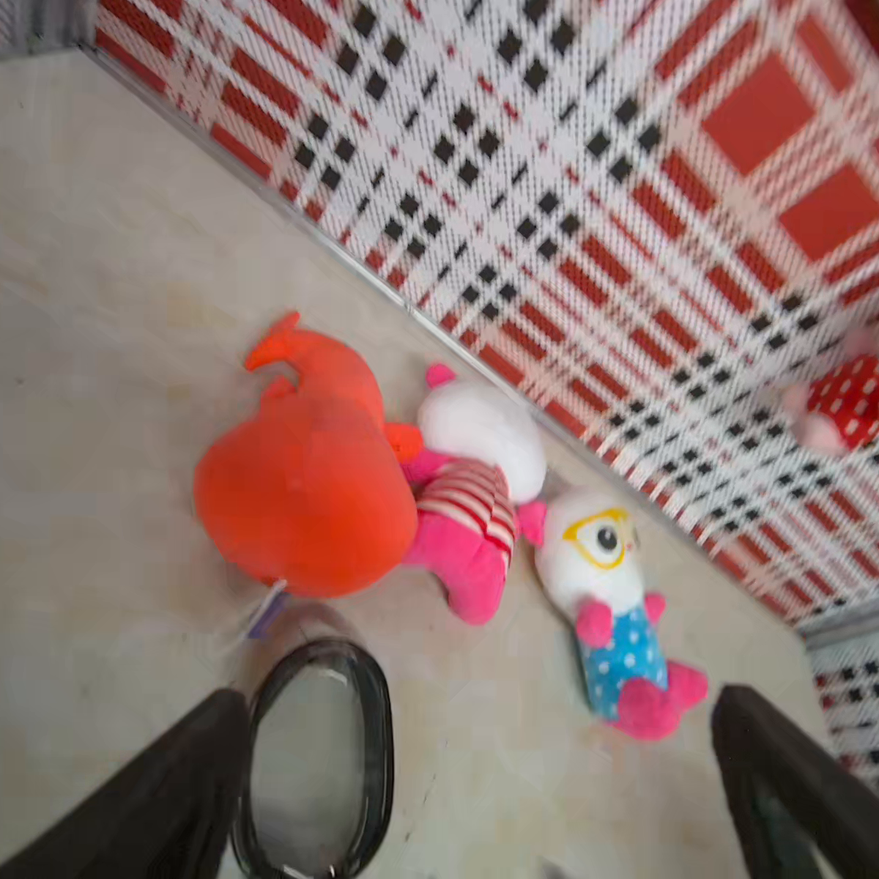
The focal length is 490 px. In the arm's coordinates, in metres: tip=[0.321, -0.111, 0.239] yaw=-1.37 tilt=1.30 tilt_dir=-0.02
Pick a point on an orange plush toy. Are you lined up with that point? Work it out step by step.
Orange plush toy: pixel (303, 499)
Where the gripper would land if lowered vertically: (170, 839)
Error right in the image: about -0.008 m (measured parallel to the ground, though from here the point appears right of the landing spot)
Error up in the image: about 0.120 m
Image right, in the arm's axes = (cos(yaw), sin(yaw)) = (cos(-1.37), sin(-1.37)) = (0.199, -0.980)
Image up, in the arm's axes = (-sin(yaw), cos(yaw)) = (0.980, 0.199)
Move = error right * image right + error up * image up = -0.008 * (0.199, -0.980) + 0.120 * (0.980, 0.199) = (0.116, 0.032) m
New position = tip + move = (0.321, -0.111) + (0.116, 0.032) = (0.437, -0.079) m
Distance to move = sqrt(0.116^2 + 0.032^2) = 0.120 m
Lined up (within 0.02 m)? 0.120 >= 0.02, so no
